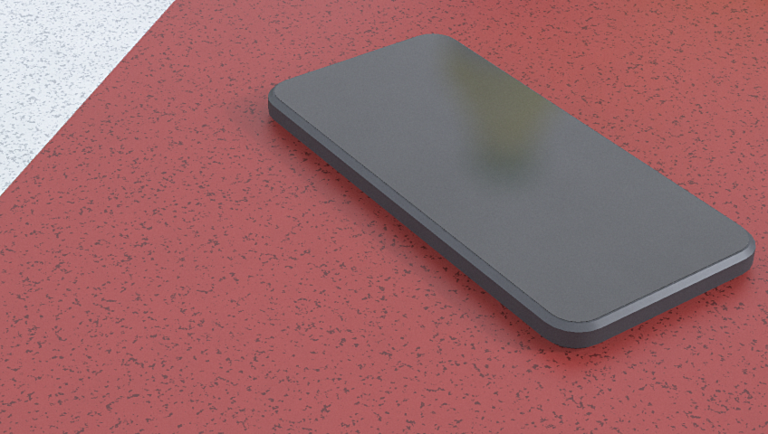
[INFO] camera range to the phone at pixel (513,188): 17 inches
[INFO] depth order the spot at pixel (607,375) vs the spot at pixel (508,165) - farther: the spot at pixel (508,165)
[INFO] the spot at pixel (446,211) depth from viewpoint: 17 inches
